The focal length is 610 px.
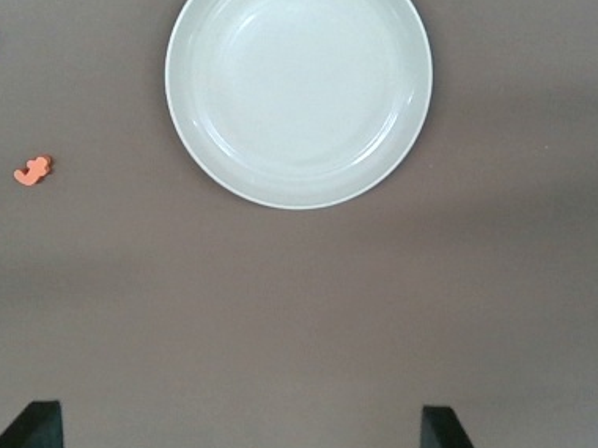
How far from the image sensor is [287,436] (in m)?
0.592

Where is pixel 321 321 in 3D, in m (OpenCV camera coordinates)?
(0.020, 0.086, 0.547)

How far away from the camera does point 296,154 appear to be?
48.6cm

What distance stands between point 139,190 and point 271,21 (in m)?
0.176

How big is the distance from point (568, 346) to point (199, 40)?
16.43 inches

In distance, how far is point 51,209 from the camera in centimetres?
50.9

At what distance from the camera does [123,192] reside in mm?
503

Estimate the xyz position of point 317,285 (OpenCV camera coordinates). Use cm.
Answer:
(1.5, 5.3, 53.4)

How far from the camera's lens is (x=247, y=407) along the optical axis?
1.905 ft

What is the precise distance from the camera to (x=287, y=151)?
0.486 metres

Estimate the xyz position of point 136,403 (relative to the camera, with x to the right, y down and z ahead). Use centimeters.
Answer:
(-15.4, 16.9, 57.9)

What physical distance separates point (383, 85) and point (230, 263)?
0.645ft

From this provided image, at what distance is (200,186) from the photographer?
1.644 feet

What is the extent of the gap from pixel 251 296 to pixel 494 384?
240 millimetres

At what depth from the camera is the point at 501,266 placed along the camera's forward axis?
527 millimetres

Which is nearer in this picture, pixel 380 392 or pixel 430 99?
pixel 430 99

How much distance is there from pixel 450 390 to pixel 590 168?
235 mm

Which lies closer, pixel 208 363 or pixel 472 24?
pixel 472 24

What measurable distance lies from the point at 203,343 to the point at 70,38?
0.284 meters

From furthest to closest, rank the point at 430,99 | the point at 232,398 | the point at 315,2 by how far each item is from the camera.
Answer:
1. the point at 232,398
2. the point at 430,99
3. the point at 315,2

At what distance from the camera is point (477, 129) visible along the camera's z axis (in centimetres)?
48.4

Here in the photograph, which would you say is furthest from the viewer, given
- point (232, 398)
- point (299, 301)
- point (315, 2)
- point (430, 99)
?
point (232, 398)

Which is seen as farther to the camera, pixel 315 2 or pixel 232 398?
pixel 232 398
